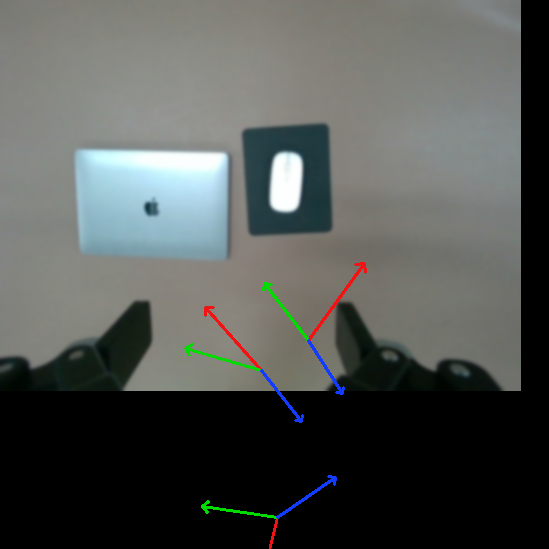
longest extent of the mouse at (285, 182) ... 0.115 m
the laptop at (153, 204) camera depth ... 0.621 m
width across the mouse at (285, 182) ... 0.061 m
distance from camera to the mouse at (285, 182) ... 0.593 m
